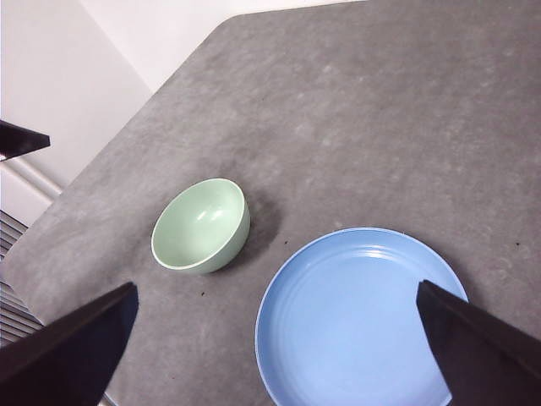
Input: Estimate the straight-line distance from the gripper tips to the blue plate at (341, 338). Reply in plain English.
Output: Close to 27.3 centimeters.
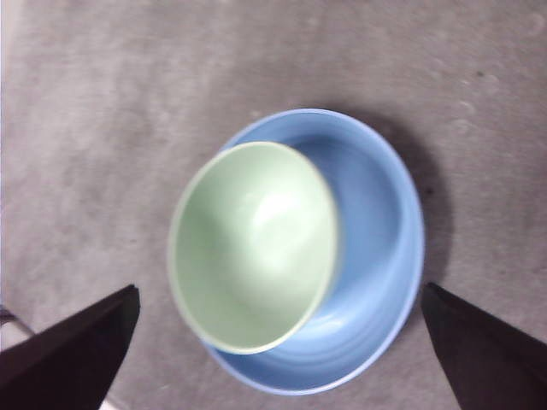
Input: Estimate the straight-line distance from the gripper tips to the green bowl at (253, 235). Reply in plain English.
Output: Close to 19.6 centimeters.
